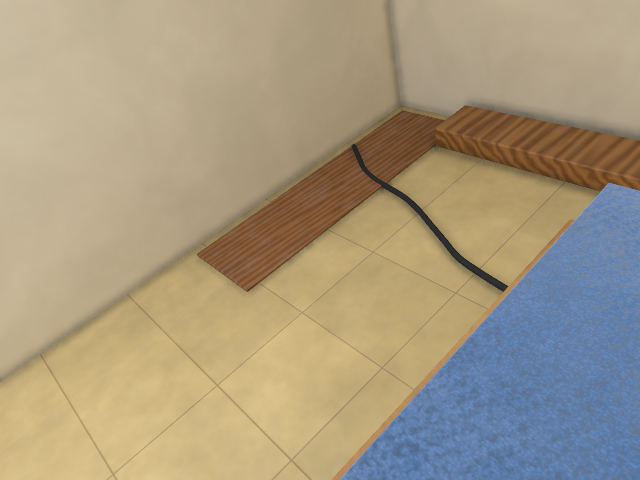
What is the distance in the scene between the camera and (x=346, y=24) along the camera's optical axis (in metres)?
1.860

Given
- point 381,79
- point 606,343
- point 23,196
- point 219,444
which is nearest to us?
point 606,343

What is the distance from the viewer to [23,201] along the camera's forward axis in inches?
52.24

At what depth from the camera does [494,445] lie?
0.292 meters

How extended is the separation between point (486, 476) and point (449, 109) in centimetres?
193.9

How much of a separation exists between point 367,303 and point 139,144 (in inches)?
32.21

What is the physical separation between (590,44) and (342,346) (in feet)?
3.836

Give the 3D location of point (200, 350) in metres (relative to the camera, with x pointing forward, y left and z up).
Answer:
(1.380, 0.330, -0.305)

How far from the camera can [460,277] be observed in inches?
54.17

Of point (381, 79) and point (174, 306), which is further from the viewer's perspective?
point (381, 79)

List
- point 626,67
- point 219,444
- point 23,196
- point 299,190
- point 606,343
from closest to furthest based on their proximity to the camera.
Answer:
point 606,343 → point 219,444 → point 23,196 → point 626,67 → point 299,190

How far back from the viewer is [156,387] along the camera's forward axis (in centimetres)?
131.5

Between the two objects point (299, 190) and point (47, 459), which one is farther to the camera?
point (299, 190)

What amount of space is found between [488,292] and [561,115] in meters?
0.783

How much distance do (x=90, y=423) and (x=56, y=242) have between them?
51.2 centimetres

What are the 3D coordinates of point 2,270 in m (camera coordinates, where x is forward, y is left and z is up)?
(1.352, 0.860, -0.083)

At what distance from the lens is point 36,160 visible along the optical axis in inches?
51.70

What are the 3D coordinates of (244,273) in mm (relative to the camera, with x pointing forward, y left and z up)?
(1570, 237, -105)

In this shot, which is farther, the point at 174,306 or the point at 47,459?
the point at 174,306

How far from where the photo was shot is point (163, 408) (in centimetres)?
125.9

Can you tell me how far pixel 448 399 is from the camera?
320 mm

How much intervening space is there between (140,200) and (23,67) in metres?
0.476

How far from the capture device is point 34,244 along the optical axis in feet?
4.543
